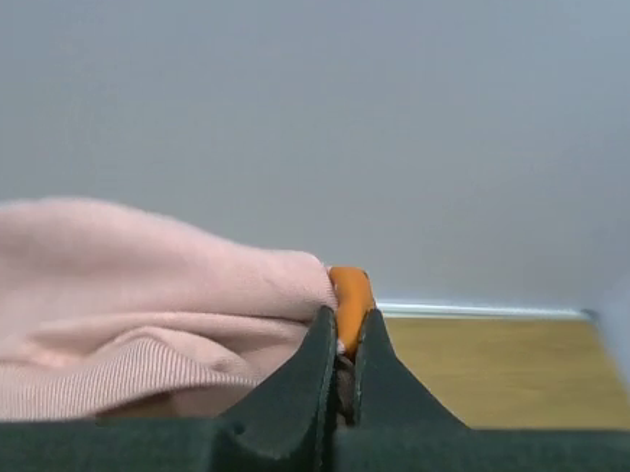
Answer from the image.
Q1. Which way must you shift to be aligned with the cloth at x=72, y=308: left or right?
1: left 2: right
A1. 1

